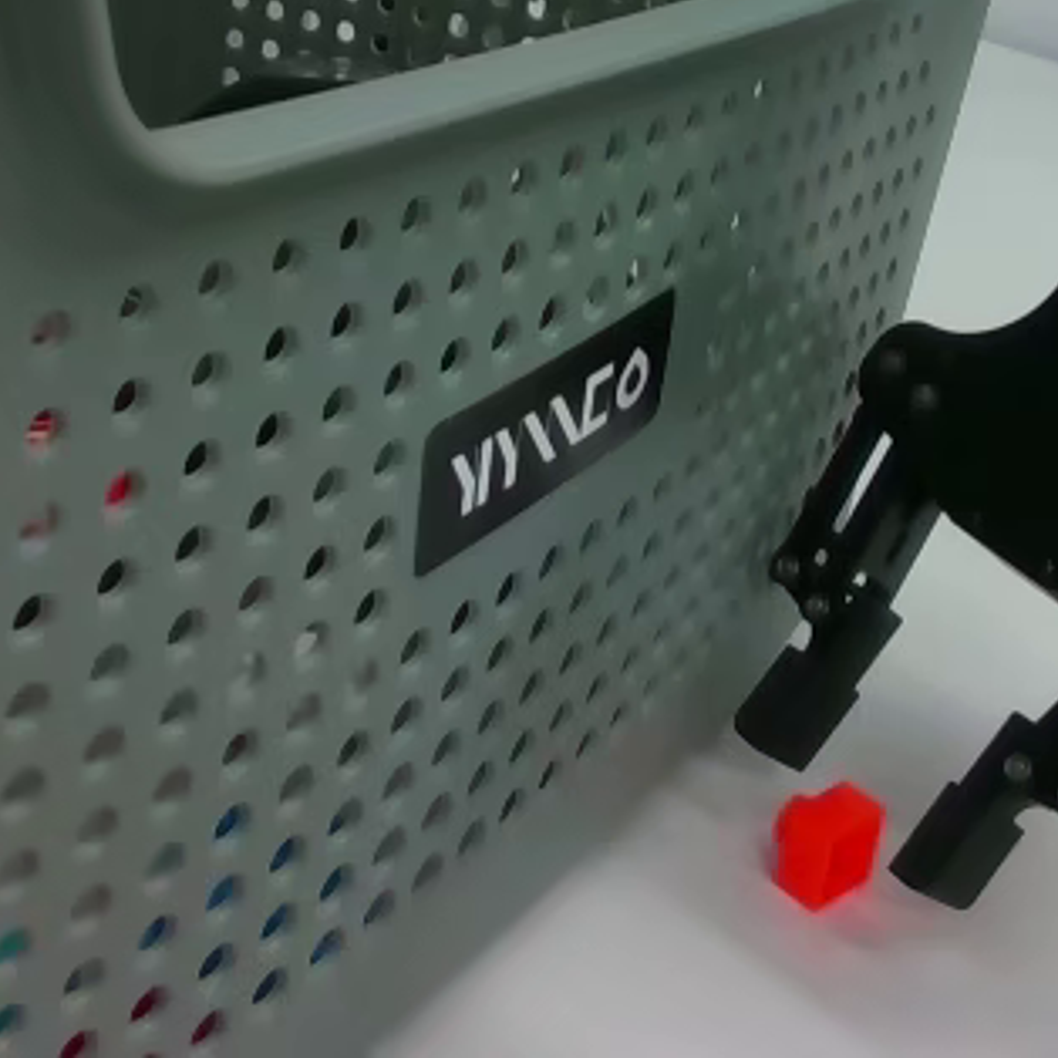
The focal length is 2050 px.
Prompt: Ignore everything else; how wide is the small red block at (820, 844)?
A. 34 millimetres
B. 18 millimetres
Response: B

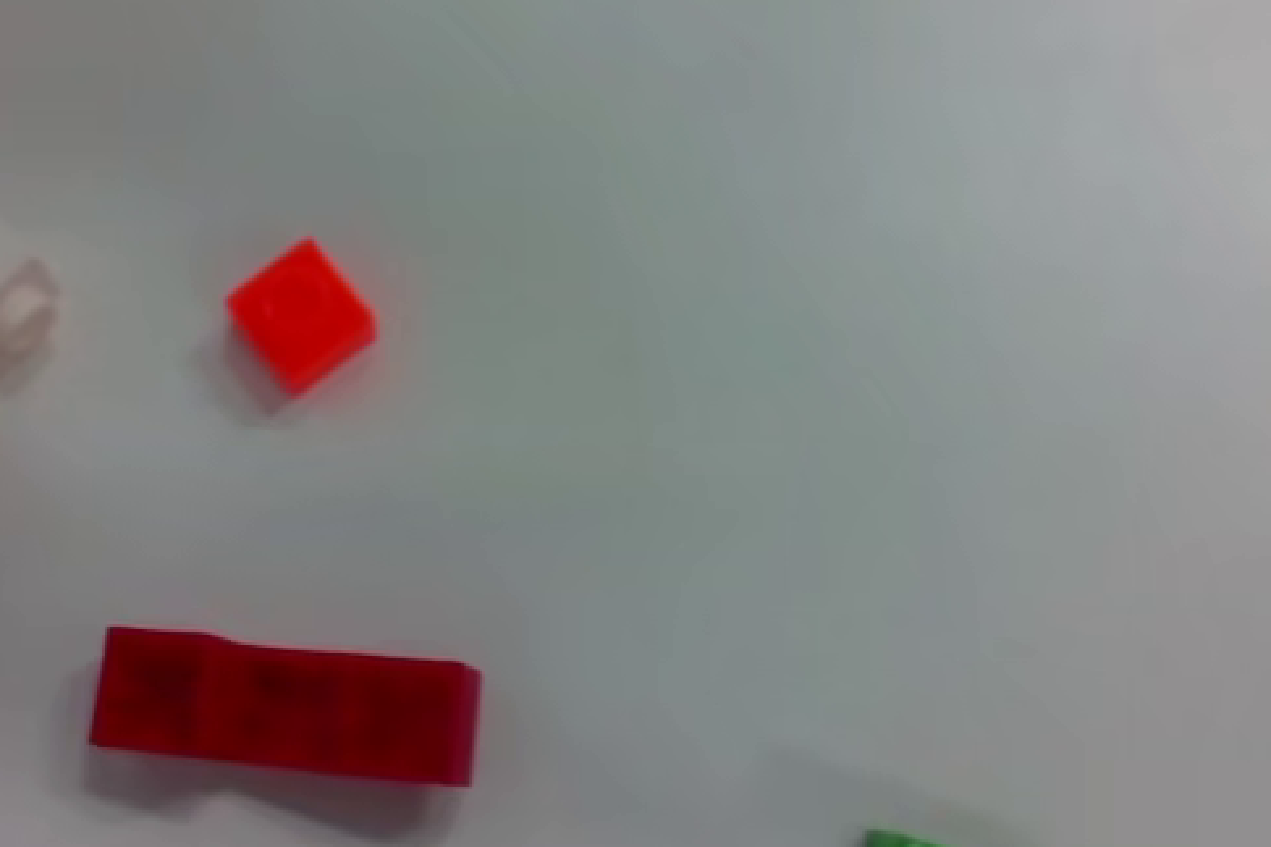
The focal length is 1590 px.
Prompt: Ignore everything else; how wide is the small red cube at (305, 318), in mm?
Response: 16 millimetres

